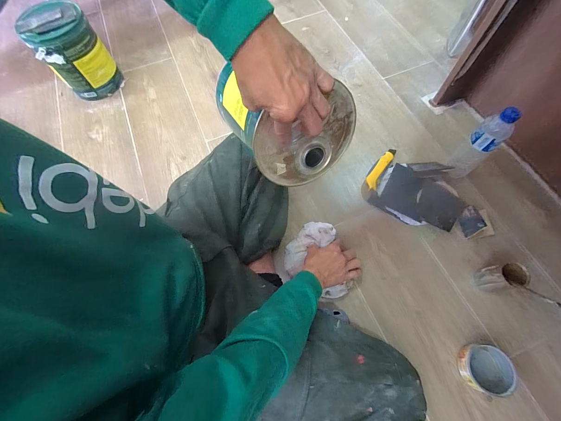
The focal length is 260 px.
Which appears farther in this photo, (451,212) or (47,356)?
(451,212)

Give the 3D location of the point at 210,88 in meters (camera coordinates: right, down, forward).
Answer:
(-0.233, -0.407, 0.879)

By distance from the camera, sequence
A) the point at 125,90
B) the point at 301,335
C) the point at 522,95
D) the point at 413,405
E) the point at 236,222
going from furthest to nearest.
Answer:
the point at 125,90
the point at 522,95
the point at 236,222
the point at 413,405
the point at 301,335

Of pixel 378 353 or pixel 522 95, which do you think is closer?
pixel 378 353

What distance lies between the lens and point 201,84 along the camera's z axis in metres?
0.900

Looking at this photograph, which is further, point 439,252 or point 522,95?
point 522,95

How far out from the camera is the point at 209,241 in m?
0.504

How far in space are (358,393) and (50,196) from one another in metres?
0.474

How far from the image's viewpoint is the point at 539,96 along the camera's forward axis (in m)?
0.678

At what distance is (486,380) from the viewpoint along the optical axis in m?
0.500

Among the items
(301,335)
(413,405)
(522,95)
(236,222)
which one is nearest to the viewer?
(301,335)

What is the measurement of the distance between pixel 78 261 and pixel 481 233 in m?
0.781

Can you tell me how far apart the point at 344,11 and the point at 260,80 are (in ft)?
3.340

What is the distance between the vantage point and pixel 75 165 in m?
0.261

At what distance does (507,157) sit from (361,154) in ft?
1.389

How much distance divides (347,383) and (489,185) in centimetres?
63.9

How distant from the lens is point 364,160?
740 millimetres

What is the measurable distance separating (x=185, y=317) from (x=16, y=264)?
21.3 centimetres

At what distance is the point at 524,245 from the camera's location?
0.617m

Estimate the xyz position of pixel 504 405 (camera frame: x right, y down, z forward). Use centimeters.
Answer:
(43.2, 37.5, 50.6)

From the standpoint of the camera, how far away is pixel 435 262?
24.52 inches

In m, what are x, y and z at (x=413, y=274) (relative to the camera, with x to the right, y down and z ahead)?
(0.314, 0.152, 0.621)

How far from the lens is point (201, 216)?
0.542m
